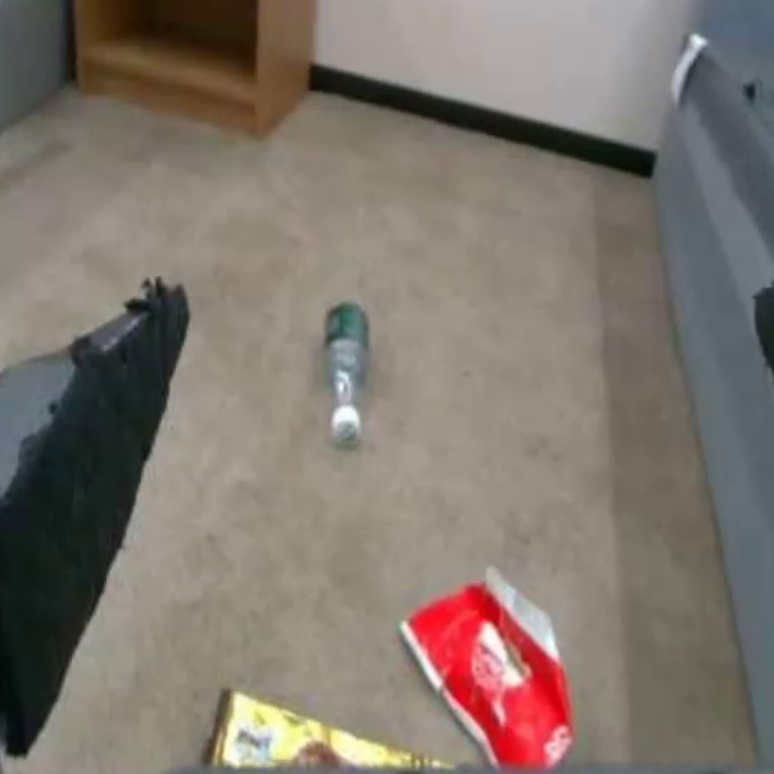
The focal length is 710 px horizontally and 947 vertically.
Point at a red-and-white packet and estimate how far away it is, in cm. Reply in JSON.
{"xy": [489, 663], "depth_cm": 58.5}
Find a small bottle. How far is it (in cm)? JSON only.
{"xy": [347, 369], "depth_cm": 83.5}
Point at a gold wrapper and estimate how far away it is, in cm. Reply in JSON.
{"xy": [302, 741], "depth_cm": 53.3}
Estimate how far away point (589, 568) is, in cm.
73.2
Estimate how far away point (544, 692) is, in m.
0.566
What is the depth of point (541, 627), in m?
0.568
